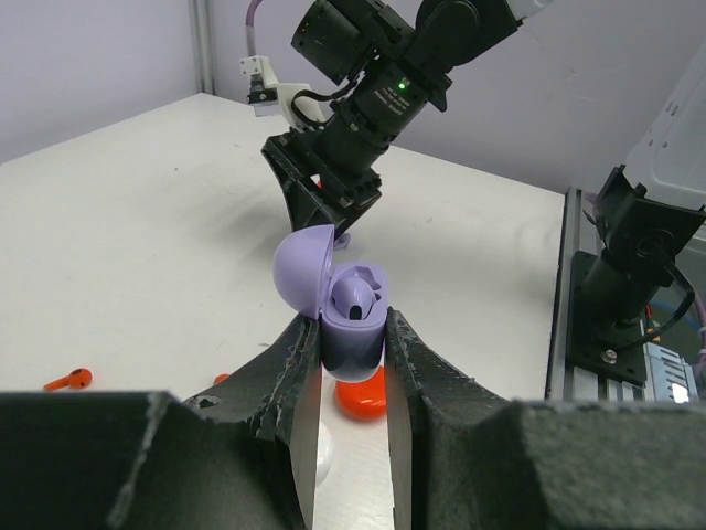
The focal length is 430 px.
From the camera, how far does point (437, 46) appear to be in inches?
12.74

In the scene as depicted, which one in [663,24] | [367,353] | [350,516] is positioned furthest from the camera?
[663,24]

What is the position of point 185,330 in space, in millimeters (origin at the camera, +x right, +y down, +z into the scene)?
(-148, 54, 380)

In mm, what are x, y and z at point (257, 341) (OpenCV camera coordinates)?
(-84, 63, 380)

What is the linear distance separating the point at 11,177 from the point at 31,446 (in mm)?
664

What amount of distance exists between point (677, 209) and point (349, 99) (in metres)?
0.292

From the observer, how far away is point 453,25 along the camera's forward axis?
31.0cm

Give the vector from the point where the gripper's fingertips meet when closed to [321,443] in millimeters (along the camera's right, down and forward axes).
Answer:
(-22, 100, 144)

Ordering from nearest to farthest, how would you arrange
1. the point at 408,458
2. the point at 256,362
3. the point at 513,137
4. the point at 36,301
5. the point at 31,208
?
the point at 408,458 → the point at 256,362 → the point at 36,301 → the point at 31,208 → the point at 513,137

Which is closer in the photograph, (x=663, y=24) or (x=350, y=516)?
(x=350, y=516)

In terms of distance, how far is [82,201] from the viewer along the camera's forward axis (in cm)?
51.6

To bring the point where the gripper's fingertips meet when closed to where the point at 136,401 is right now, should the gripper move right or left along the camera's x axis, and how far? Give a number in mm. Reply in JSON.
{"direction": "left", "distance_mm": 17}

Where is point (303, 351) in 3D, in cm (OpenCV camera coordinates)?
(-1.2, 2.0, 10.5)

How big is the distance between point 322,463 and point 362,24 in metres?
0.323

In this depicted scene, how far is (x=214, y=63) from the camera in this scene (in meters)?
0.854

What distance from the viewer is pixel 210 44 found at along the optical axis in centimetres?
83.3

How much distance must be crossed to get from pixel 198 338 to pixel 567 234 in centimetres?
48.6

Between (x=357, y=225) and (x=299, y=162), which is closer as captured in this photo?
(x=299, y=162)

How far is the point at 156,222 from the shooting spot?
49.9 cm

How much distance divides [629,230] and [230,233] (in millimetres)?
405

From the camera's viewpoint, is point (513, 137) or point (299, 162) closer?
point (299, 162)

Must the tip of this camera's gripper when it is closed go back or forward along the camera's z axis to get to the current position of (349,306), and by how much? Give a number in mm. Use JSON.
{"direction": "back", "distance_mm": 19}

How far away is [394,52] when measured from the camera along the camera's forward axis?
337 millimetres

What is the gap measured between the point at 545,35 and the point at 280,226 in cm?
46.9

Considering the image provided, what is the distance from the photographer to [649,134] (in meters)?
0.372

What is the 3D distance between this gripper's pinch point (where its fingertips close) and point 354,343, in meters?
0.020

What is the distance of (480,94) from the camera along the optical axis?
68.7cm
